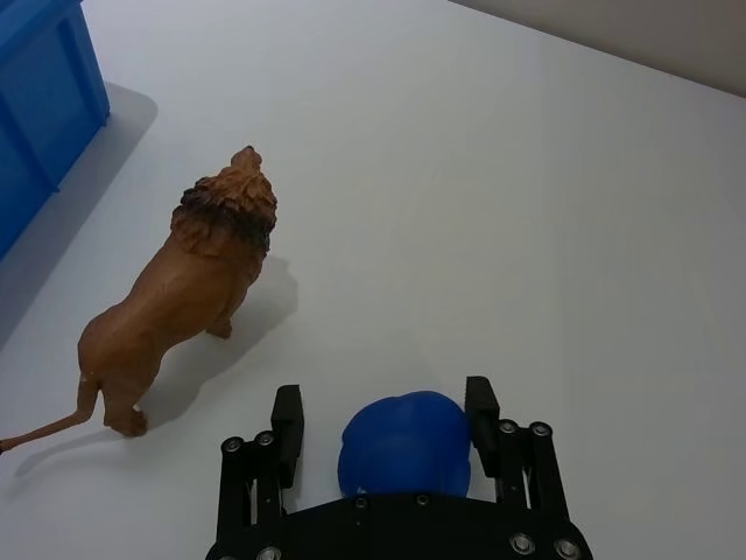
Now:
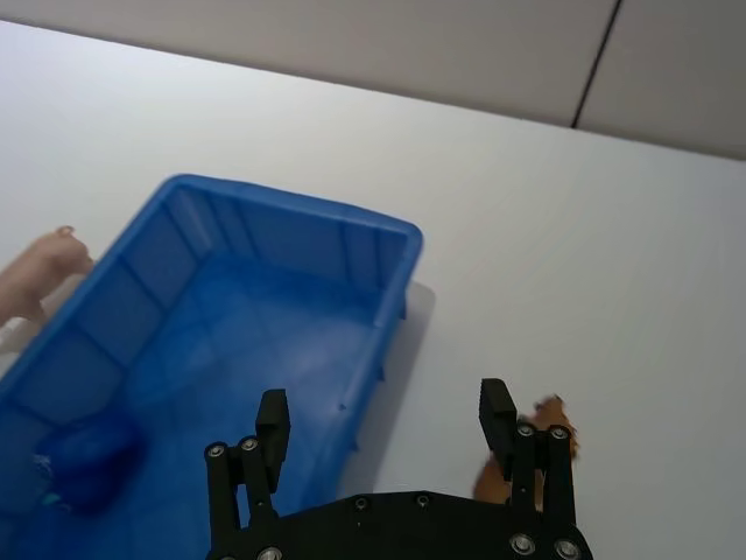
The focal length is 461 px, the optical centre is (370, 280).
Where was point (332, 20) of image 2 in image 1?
out of view
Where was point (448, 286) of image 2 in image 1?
[176, 99]
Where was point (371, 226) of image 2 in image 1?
out of view
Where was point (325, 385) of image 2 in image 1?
out of view
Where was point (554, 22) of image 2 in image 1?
out of view
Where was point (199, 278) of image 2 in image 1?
out of view
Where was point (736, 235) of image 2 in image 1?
[498, 78]
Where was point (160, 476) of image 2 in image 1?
out of view
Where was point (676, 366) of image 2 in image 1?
[429, 188]
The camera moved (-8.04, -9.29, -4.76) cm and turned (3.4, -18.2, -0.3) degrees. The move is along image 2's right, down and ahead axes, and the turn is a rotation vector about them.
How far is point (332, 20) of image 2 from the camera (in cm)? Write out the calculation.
Match in image 1: out of view, so can't triangulate
Estimated depth ≈ 44.7 cm
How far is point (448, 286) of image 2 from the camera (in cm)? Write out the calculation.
Match in image 1: (176, 99)
Lens distortion: small
With the camera's turn undone = (176, 99) rotated by (-3.4, 18.2, 0.3) degrees = (336, 142)
Shift in y = 142 - 286 = -144 px
Pixels from centre = 142 - 280 = -138 px
Depth = (focal length * move down - pixels from centre * move ahead) / shift = (461 * (-9.29) - (-138) * (-4.76)) / (-144) = (-4282.69 - 656.88) / (-144) = -4939.57 / (-144) = 34.3 cm
